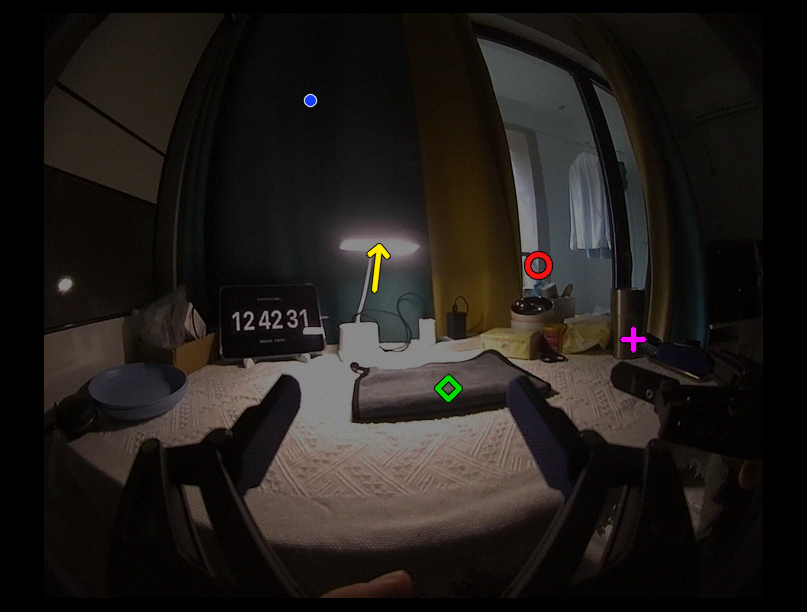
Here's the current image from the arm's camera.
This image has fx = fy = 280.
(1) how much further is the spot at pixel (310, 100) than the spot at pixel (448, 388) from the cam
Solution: Roughly 20.8 centimeters
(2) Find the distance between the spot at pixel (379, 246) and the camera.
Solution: Roughly 54.6 centimeters
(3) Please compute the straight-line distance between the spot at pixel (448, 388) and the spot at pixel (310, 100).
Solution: Roughly 81.9 centimeters
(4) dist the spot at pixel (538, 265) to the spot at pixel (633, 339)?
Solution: Roughly 211.9 centimeters
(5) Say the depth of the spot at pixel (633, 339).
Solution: Roughly 43.1 centimeters
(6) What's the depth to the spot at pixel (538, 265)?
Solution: Roughly 234.9 centimeters
